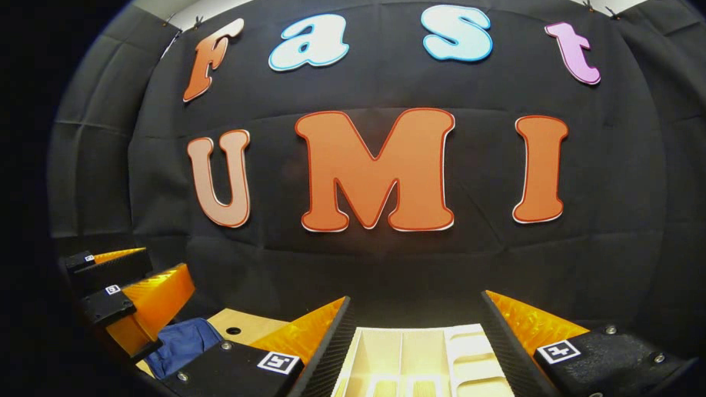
Q1. Depth reading at the surface at 258,156?
A) 23.2cm
B) 86.5cm
C) 55.8cm
D) 36.0cm
A1. C

Q2. What's the 3D distance the surface at 382,199 to the surface at 334,255?
A) 20.1cm
B) 5.0cm
C) 10.1cm
A2. A

Q3. Can you tell how far the surface at 382,199 is from the camera?
A) 76.5cm
B) 179.0cm
C) 117.1cm
D) 50.0cm
A3. D

Q4. What is the true 3D distance from the surface at 467,258 to the surface at 455,18?
A) 64.6cm
B) 105.0cm
A4. A

